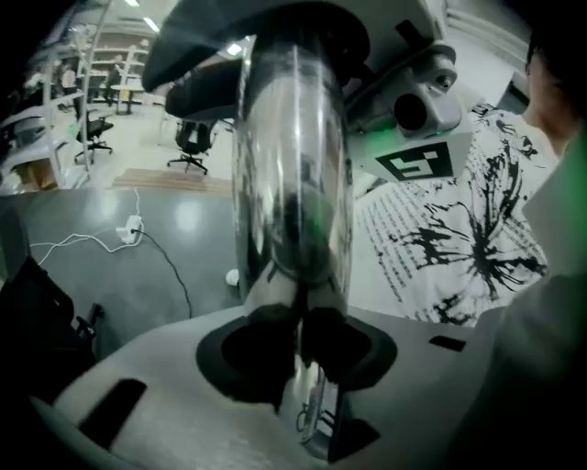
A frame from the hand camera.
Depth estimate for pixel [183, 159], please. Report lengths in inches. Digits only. 70.7
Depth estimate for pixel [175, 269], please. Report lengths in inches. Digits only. 29.1
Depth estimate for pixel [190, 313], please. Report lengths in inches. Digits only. 25.1
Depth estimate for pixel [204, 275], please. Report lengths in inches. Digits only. 33.2
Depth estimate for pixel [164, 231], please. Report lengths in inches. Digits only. 32.7
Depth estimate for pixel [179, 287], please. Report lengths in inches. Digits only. 27.0
